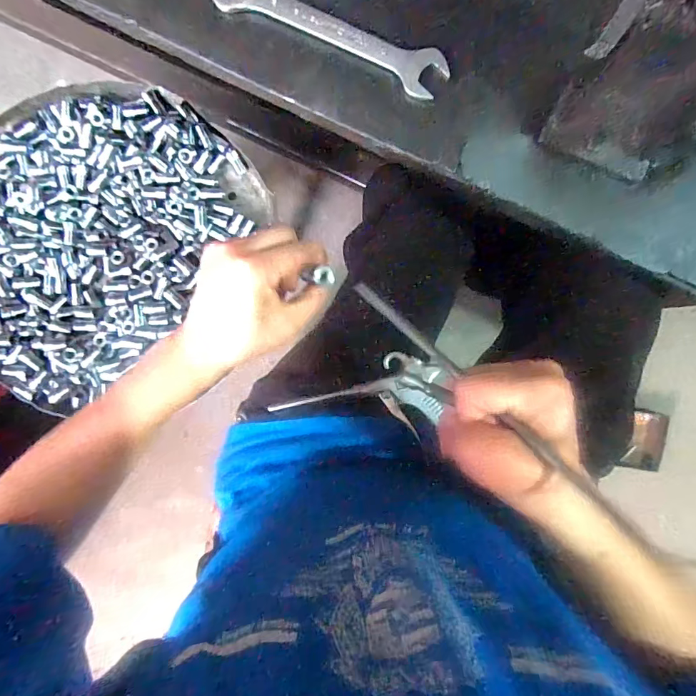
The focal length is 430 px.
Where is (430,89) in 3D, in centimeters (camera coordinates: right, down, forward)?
(6.0, -18.8, 31.0)

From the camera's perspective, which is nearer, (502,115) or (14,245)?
(502,115)

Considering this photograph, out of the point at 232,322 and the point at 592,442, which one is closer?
the point at 232,322

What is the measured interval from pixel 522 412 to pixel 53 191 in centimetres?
58.2

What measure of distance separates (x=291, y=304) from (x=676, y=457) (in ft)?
5.447

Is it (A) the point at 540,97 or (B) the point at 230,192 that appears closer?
(A) the point at 540,97

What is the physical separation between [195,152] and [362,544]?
46.0cm

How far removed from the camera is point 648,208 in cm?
31.4

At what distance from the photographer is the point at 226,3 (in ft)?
1.018

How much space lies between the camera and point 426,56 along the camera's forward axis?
307mm

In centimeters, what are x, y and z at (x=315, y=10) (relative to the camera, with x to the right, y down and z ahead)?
(-2.3, -24.1, 30.6)

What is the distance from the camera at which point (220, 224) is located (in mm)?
520

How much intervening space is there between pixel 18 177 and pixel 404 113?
472 millimetres

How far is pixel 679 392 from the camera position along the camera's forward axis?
1.374 m

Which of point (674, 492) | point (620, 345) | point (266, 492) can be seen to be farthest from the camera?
point (674, 492)

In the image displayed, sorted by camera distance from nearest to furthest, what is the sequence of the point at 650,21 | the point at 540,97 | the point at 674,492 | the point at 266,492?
the point at 650,21, the point at 540,97, the point at 266,492, the point at 674,492

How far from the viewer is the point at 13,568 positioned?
0.240 metres

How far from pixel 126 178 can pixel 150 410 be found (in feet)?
1.147

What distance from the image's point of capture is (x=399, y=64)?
1.007ft

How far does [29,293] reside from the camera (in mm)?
526

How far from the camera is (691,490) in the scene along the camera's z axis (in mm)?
1409

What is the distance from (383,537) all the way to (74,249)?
19.26 inches

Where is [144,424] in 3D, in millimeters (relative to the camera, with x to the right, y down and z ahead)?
(-137, 52, 295)
